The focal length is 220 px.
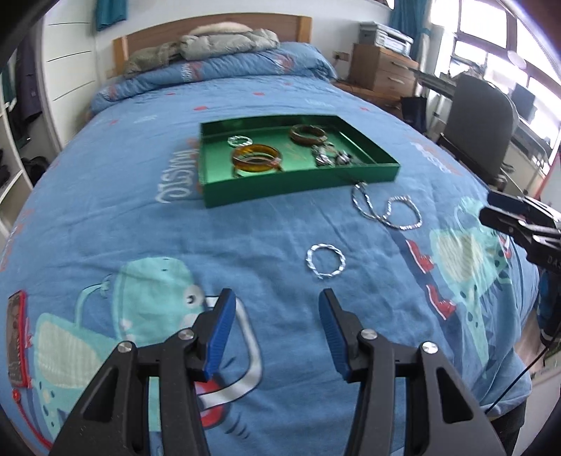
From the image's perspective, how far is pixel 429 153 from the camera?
442mm

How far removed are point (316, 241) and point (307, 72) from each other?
1361 millimetres

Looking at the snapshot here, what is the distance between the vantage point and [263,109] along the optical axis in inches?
20.42

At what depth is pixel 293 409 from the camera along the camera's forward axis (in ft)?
0.430

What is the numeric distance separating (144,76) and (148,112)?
61.9 centimetres

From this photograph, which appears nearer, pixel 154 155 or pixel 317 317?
pixel 317 317

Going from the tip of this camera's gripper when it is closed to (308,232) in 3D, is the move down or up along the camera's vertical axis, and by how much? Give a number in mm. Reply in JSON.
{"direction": "up", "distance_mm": 39}

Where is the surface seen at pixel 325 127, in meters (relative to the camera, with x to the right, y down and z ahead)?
(0.109, -0.249, 0.437)

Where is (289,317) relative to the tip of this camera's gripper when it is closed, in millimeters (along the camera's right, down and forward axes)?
(10, 38, 52)

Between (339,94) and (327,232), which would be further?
(339,94)

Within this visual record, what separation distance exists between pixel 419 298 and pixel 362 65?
202.9cm

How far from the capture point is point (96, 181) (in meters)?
0.293

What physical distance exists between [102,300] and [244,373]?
6.63 inches

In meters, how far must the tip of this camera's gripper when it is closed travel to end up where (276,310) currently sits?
0.064

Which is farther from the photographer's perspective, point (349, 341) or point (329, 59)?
point (329, 59)

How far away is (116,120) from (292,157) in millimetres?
734

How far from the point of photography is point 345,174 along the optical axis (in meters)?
0.278

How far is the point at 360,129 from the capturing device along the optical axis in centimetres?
47.0

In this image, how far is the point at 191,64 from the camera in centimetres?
85.3

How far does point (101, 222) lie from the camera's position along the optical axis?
9.02 inches

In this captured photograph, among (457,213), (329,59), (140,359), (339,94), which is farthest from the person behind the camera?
(329,59)

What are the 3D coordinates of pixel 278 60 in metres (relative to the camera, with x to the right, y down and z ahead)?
(0.005, -1.060, 0.978)

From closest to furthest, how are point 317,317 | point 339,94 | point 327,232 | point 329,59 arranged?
1. point 317,317
2. point 327,232
3. point 339,94
4. point 329,59

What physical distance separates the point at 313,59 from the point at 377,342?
4.964 feet

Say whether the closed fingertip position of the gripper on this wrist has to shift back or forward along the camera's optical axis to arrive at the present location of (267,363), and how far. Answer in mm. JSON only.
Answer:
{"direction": "forward", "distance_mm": 27}

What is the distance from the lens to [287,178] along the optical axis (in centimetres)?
25.4

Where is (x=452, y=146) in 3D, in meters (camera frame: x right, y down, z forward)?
(0.958, -0.497, 0.814)
